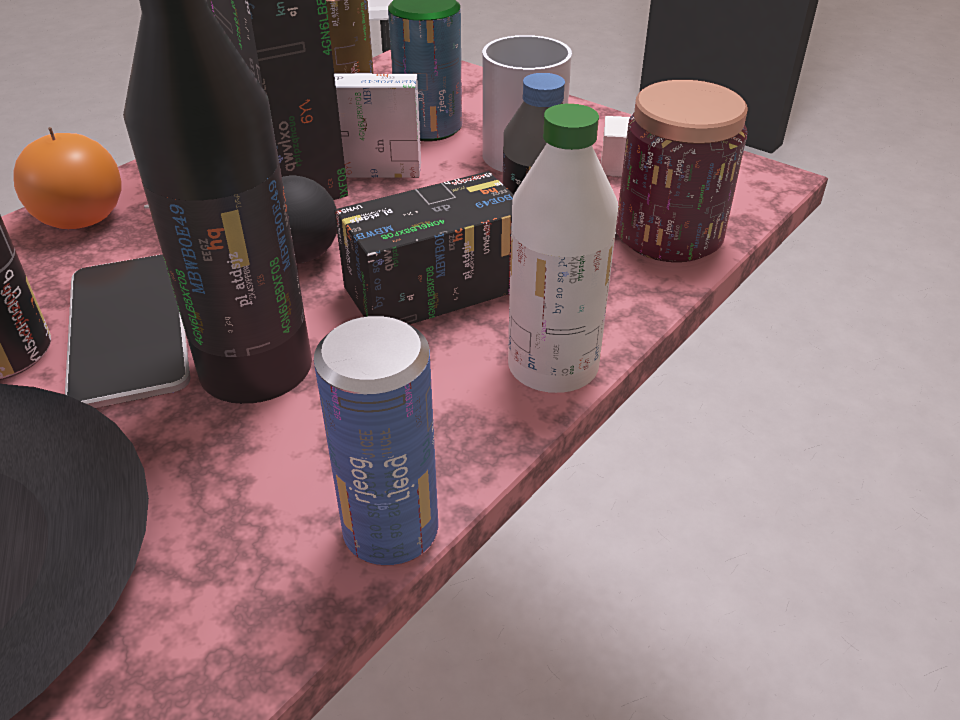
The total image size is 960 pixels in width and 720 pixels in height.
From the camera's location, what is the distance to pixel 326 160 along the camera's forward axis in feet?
2.38

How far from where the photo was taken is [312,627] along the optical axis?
1.423ft

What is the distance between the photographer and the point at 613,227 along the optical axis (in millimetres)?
502

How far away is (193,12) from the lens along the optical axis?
422mm

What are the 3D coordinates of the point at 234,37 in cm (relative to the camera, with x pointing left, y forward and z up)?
(19.7, 68.9, 25.8)

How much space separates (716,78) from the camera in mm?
2355

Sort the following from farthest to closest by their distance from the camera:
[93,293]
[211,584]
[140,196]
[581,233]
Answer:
[140,196] → [93,293] → [581,233] → [211,584]

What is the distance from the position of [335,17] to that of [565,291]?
48.1 cm

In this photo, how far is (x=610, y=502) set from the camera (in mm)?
1436

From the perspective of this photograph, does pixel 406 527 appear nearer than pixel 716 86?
Yes

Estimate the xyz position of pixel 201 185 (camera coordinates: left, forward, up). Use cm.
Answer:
(14.7, 45.4, 9.2)

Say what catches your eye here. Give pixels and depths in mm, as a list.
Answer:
- box (379, 125): 748 mm
- phone (124, 334): 598 mm

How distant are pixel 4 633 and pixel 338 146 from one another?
44.8 centimetres

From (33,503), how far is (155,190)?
192mm

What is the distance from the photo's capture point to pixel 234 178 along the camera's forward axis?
0.46 meters

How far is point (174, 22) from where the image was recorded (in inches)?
16.51

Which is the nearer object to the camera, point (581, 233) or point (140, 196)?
point (581, 233)

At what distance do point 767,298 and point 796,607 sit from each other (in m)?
0.79
